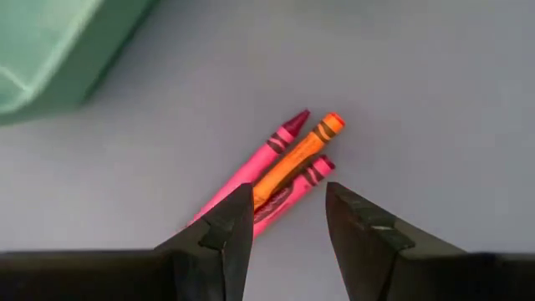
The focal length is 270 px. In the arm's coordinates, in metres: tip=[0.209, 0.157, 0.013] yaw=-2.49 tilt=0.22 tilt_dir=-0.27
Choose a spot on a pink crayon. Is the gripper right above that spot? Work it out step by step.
Pink crayon: at (285, 199)
Where the gripper would land: (293, 185)
Gap right in the image ~ -0.003 m
Gap up in the image ~ -0.006 m
Image right, in the arm's axes = (cos(yaw), sin(yaw)) = (cos(-2.49), sin(-2.49)) = (-0.795, -0.606)
Image up, in the arm's axes = (-sin(yaw), cos(yaw)) = (0.606, -0.795)
Move = gap right * image right + gap up * image up = -0.003 * (-0.795, -0.606) + (-0.006) * (0.606, -0.795) = (-0.001, 0.007) m
New position = tip + move = (0.209, 0.157) + (-0.001, 0.007) = (0.208, 0.164) m
Length of the move = sqrt((-0.001)**2 + 0.007**2) = 0.007 m
Lined up (within 0.02 m)? 0.007 < 0.02, so yes
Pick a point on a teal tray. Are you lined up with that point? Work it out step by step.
Teal tray: at (71, 57)
Where the gripper would land: (293, 185)
Gap right in the image ~ -0.077 m
Gap up in the image ~ 0.052 m
Image right, in the arm's axes = (cos(yaw), sin(yaw)) = (cos(-2.49), sin(-2.49)) = (-0.795, -0.606)
Image up, in the arm's axes = (-sin(yaw), cos(yaw)) = (0.606, -0.795)
Move = gap right * image right + gap up * image up = -0.077 * (-0.795, -0.606) + 0.052 * (0.606, -0.795) = (0.093, 0.005) m
New position = tip + move = (0.209, 0.157) + (0.093, 0.005) = (0.302, 0.162) m
Length of the move = sqrt(0.093**2 + 0.005**2) = 0.093 m
Lined up (within 0.02 m)? 0.093 >= 0.02, so no
